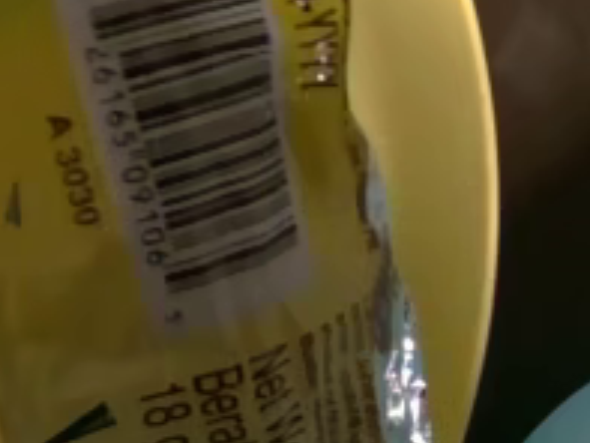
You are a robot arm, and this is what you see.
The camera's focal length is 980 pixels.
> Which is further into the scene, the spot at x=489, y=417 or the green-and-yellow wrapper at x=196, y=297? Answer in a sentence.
Between the spot at x=489, y=417 and the green-and-yellow wrapper at x=196, y=297, the one lying at greater depth is the spot at x=489, y=417.
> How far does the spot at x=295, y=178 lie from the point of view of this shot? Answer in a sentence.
In camera coordinates, the spot at x=295, y=178 has a depth of 0.086 meters.
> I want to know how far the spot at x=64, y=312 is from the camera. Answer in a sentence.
From the viewpoint of this photo, the spot at x=64, y=312 is 0.081 meters away.
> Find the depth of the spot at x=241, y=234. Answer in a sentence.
The depth of the spot at x=241, y=234 is 0.084 meters.
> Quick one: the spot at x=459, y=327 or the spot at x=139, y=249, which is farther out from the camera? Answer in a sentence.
Of the spot at x=139, y=249 and the spot at x=459, y=327, the camera is farther from the spot at x=459, y=327.
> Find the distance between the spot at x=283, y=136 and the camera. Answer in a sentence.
From the lens, the spot at x=283, y=136 is about 0.084 meters away.
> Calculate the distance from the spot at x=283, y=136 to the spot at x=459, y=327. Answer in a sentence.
From the spot at x=283, y=136 to the spot at x=459, y=327 it is 0.052 meters.
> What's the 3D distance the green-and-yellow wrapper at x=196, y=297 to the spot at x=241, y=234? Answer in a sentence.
The real-world distance between the green-and-yellow wrapper at x=196, y=297 and the spot at x=241, y=234 is approximately 0.007 meters.
